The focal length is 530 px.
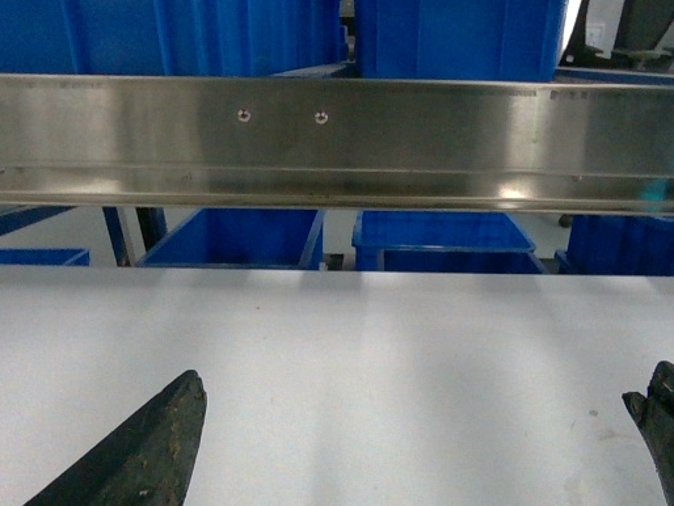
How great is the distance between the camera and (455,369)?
0.387 m

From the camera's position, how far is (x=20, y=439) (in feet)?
1.128

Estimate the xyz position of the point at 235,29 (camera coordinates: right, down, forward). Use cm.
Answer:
(-8.6, -19.1, 46.8)

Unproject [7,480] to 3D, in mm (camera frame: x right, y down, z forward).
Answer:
(-190, 132, 317)

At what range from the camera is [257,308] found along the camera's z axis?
0.460m

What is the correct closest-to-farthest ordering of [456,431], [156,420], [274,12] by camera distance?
[156,420] < [456,431] < [274,12]

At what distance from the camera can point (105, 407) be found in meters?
0.366

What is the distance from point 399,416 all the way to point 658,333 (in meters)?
0.238

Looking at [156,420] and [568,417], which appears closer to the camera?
[156,420]

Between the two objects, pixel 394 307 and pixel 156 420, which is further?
pixel 394 307

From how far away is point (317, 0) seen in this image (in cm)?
83.2

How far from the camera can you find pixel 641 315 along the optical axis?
437 mm

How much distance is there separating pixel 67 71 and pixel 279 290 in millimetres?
234

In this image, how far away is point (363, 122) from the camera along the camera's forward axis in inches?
15.63

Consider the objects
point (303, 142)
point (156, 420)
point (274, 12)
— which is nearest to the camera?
point (156, 420)

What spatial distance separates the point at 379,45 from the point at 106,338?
0.609 meters

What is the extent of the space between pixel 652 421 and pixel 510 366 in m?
0.307

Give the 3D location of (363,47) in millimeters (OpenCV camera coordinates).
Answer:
(43, -320, 837)

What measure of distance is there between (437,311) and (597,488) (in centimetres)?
19.2

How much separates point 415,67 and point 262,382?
625 millimetres

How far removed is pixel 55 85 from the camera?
0.400 meters

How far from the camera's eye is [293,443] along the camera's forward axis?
33.0cm

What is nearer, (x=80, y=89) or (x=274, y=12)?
(x=80, y=89)
